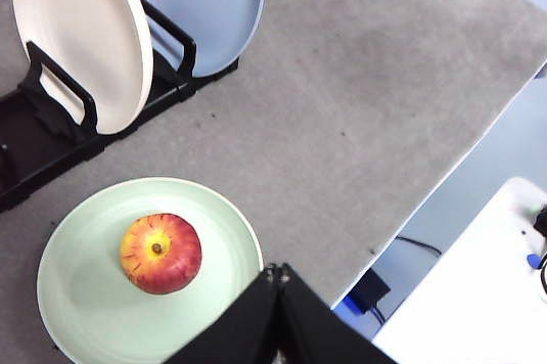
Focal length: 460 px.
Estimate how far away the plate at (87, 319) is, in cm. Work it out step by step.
Actual span ≈ 19.7 cm
Edges: (52, 338), (226, 199)
Span in the image = sqrt((226 - 52)^2 + (338 - 199)^2) = 223 px
Depth = focal length * actual span / span in the image = 460 * 19.7 / 223 = 40.6 cm
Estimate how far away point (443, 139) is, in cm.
61.5
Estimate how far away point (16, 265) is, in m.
0.434
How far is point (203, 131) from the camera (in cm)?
55.1
